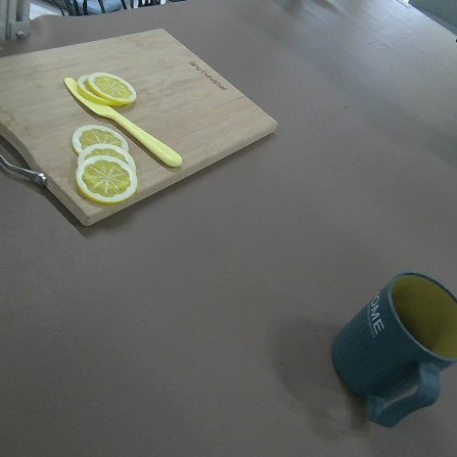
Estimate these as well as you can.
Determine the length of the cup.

Roughly 4.7 in.

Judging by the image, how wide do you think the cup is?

Roughly 3.3 in.

